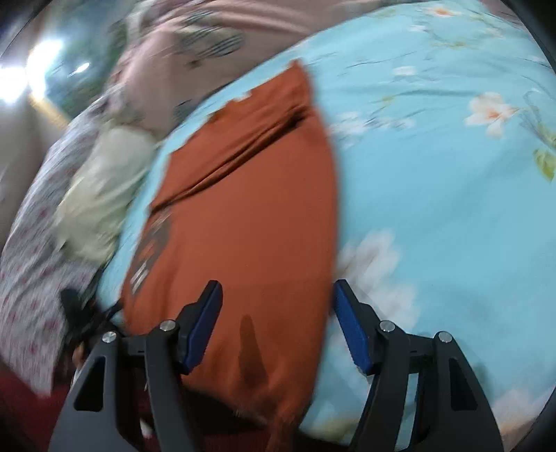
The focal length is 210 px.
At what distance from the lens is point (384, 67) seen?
20.9 centimetres

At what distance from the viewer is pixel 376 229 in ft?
0.401

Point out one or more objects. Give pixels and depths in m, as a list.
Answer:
- cream cloth [104,184]: 0.576 m

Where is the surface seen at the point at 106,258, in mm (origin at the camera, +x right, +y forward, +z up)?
(-597, 581, -105)

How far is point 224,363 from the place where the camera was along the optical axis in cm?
13.6

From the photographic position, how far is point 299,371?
10.3 cm

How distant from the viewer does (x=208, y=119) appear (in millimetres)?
504

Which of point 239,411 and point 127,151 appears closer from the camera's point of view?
point 239,411

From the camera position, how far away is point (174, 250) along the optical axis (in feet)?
0.883

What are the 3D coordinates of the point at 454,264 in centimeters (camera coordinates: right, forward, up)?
(9.3, 8.0, -1.8)

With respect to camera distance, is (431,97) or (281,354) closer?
(281,354)

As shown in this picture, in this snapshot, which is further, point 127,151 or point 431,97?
point 127,151

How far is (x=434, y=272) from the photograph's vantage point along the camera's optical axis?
86mm

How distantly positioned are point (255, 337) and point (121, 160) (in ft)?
2.761

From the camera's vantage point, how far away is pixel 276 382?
10.6cm

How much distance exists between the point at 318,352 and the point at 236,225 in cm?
14.3

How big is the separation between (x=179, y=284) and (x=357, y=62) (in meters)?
0.420

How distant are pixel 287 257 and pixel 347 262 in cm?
4.6
